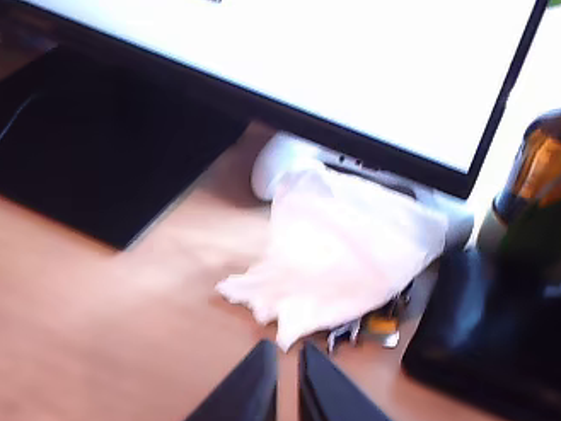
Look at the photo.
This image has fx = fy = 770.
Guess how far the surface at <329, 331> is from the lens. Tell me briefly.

Maybe 46.9 centimetres.

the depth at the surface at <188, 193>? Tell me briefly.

Looks like 55.9 centimetres.

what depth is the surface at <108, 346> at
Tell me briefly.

Looks like 44.0 centimetres.

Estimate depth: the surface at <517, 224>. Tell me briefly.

Its depth is about 49.3 centimetres.

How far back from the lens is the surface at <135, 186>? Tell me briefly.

Its depth is about 54.5 centimetres.

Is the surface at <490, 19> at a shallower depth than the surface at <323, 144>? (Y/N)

Y.

